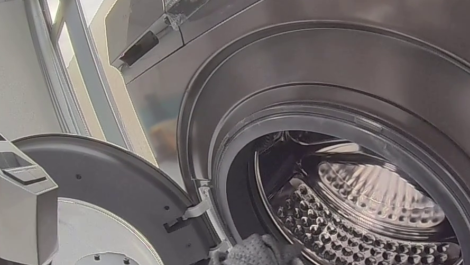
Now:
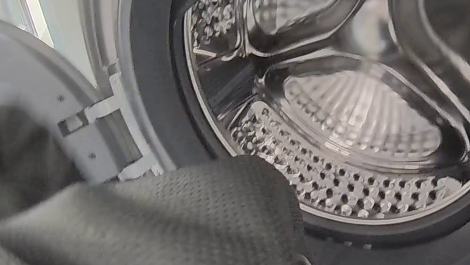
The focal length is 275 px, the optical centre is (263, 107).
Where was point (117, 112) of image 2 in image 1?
[205, 213]
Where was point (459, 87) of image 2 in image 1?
hidden
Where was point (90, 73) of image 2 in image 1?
[182, 183]
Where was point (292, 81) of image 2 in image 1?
[325, 165]
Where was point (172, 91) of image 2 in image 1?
[247, 199]
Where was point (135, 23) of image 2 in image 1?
[231, 168]
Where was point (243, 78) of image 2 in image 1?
[287, 165]
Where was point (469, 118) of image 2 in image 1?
hidden
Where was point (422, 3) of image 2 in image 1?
hidden
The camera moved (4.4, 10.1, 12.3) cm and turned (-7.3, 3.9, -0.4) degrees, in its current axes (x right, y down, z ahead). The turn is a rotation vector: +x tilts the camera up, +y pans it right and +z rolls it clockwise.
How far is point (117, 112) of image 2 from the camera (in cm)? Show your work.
Same point in image 1: (205, 213)
Lens distortion: too large to triangulate
Depth by eye ≈ 28.6 cm
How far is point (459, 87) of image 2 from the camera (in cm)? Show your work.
Same point in image 1: hidden, so can't triangulate
Depth by eye ≈ 34.2 cm
